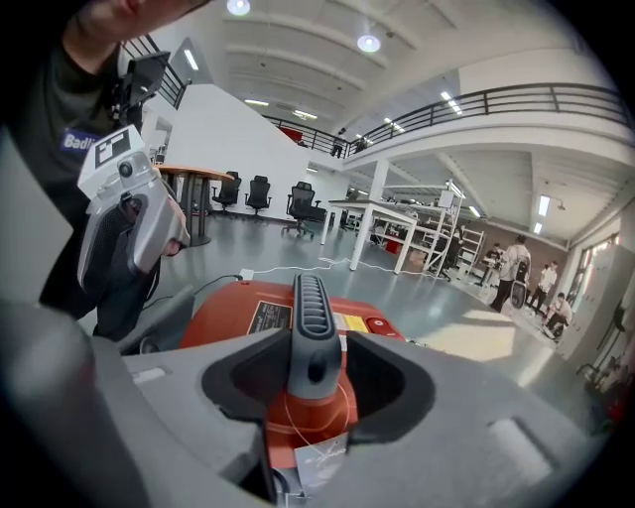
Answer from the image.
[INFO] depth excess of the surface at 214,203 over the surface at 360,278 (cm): 186
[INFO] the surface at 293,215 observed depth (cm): 271
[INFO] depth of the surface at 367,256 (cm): 233
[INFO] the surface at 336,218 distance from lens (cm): 692
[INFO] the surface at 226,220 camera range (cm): 285
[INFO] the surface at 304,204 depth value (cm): 288
